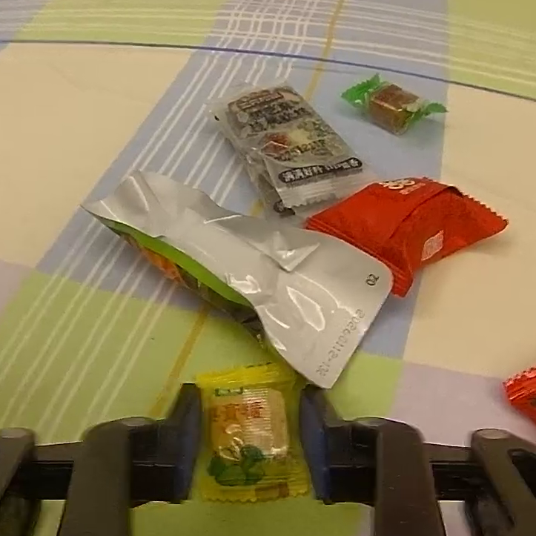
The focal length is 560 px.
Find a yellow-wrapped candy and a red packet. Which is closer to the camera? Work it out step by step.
Yellow-wrapped candy: pixel (247, 437), depth ≈ 13.8 cm
Red packet: pixel (408, 227), depth ≈ 18.7 cm
Compare the depths: 13.8 < 18.7
Closer: yellow-wrapped candy
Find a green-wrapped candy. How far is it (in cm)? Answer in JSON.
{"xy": [391, 100], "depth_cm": 25.0}
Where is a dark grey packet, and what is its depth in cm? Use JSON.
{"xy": [289, 144], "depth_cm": 22.3}
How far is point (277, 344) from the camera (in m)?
0.17
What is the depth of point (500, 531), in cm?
6.4
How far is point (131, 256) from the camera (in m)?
0.22
